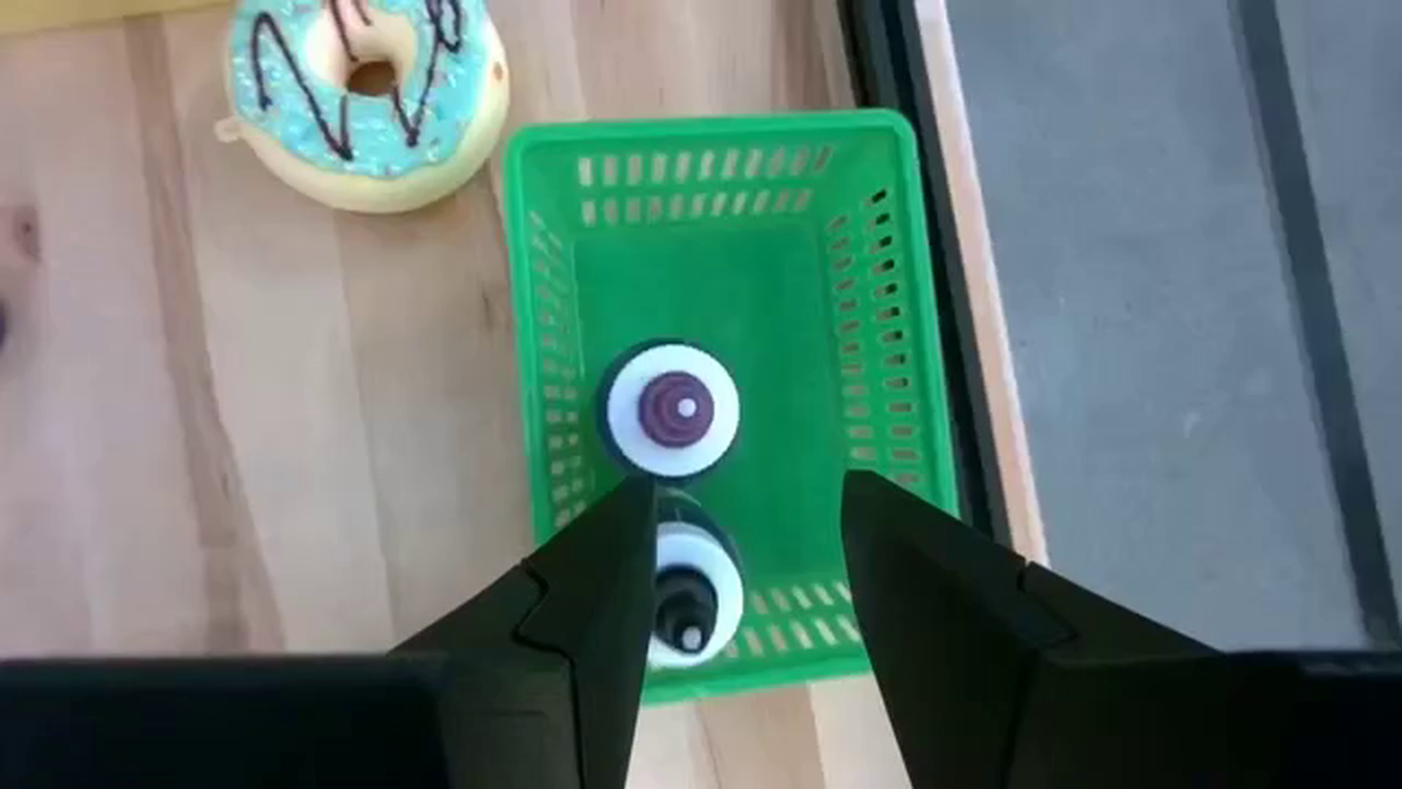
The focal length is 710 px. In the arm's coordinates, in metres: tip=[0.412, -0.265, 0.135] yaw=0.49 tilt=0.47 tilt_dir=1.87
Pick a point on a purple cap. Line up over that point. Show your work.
Purple cap: at (673, 404)
Spot straight below the gripper: (691, 483)
Offset right in the picture ≈ -0.013 m
Offset up in the picture ≈ 0.018 m
Picture right, in the arm's axes = (cos(yaw), sin(yaw)) = (cos(0.49), sin(0.49)) = (0.882, 0.471)
Picture up, in the arm's axes = (-sin(yaw), cos(yaw)) = (-0.471, 0.882)
Move = offset right × picture right + offset up × picture up = -0.013 × (0.882, 0.471) + 0.018 × (-0.471, 0.882) = (-0.020, 0.010) m
New position = tip + move = (0.412, -0.265) + (-0.020, 0.010) = (0.392, -0.255) m
Length of the move = √((-0.020)² + 0.010²) = 0.022 m
Lined up before moving (within 0.02 m)? 0.022 ≥ 0.02, so no
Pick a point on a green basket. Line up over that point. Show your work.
Green basket: at (713, 231)
Spot straight below the gripper: (691, 483)
Offset right in the picture ≈ 0.006 m
Offset up in the picture ≈ 0.086 m
Picture right, in the arm's axes = (cos(yaw), sin(yaw)) = (cos(0.49), sin(0.49)) = (0.882, 0.471)
Picture up, in the arm's axes = (-sin(yaw), cos(yaw)) = (-0.471, 0.882)
Move = offset right × picture right + offset up × picture up = 0.006 × (0.882, 0.471) + 0.086 × (-0.471, 0.882) = (-0.035, 0.079) m
New position = tip + move = (0.412, -0.265) + (-0.035, 0.079) = (0.377, -0.186) m
Length of the move = √((-0.035)² + 0.079²) = 0.086 m
Lined up before moving (within 0.02 m)? 0.086 ≥ 0.02, so no
